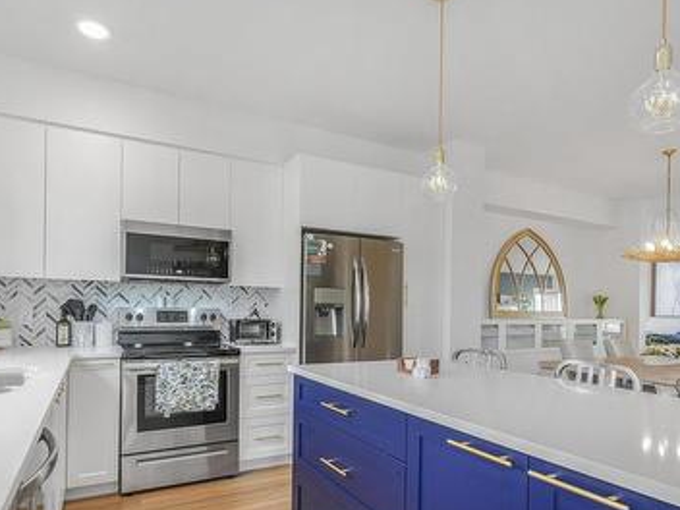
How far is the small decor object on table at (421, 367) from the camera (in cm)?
200.8
